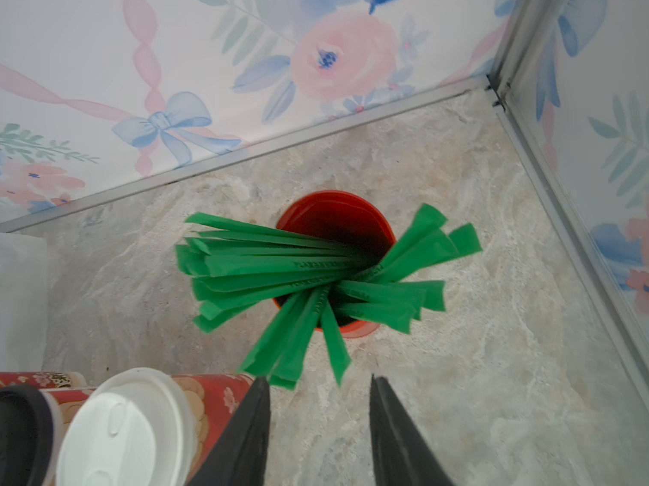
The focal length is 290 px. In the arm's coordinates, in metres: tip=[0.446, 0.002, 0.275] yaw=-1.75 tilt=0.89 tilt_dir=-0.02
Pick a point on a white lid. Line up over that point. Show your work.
White lid: at (129, 444)
Spot straight below the gripper: (369, 372)
Gap right in the image ≈ -0.137 m
Gap up in the image ≈ -0.035 m
Image right, in the arm's axes = (cos(yaw), sin(yaw)) = (cos(-1.75), sin(-1.75)) = (-0.178, -0.984)
Image up, in the arm's axes = (-sin(yaw), cos(yaw)) = (0.984, -0.178)
Move = gap right × image right + gap up × image up = -0.137 × (-0.178, -0.984) + (-0.035) × (0.984, -0.178) = (-0.010, 0.141) m
Target = tip + move = (0.446, 0.002) + (-0.010, 0.141) = (0.436, 0.143) m
Length of the move = √((-0.010)² + 0.141²) = 0.141 m
Lined up already (within 0.02 m)? 0.141 ≥ 0.02, so no
